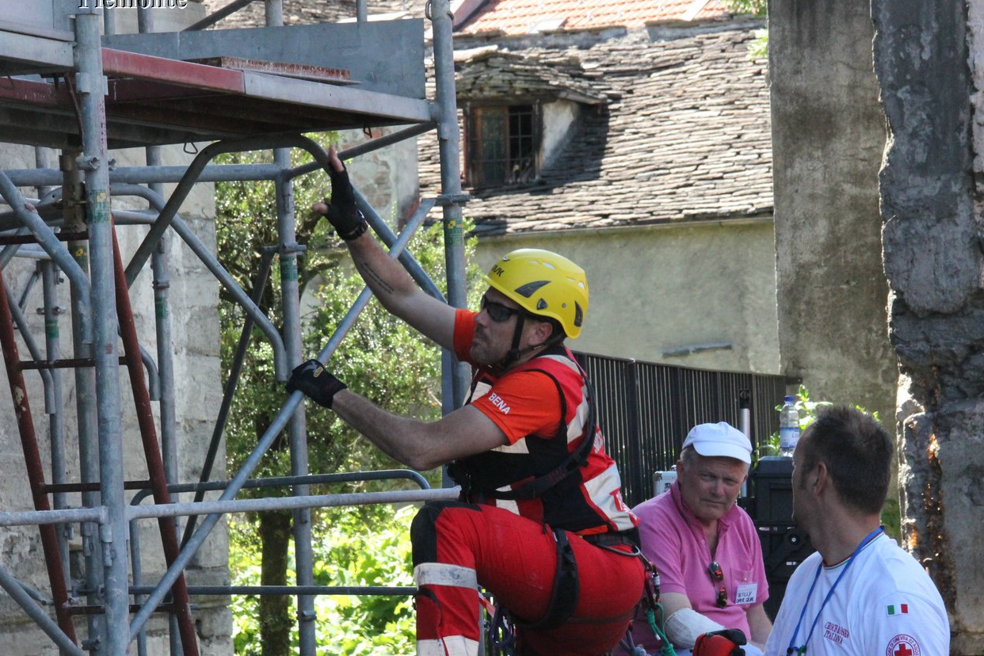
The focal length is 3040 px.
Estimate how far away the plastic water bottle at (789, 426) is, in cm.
1588.3
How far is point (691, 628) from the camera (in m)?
10.875
